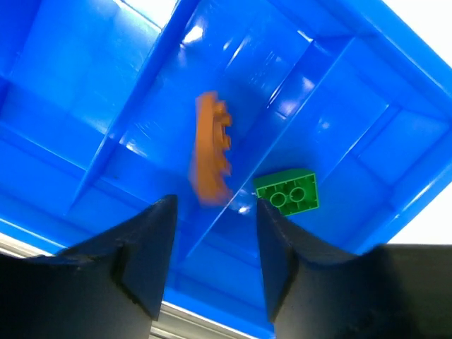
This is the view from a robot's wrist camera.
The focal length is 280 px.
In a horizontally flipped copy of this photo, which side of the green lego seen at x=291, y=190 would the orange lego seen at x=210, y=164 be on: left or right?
right
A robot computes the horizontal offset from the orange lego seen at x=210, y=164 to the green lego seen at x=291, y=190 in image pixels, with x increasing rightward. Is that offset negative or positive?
positive
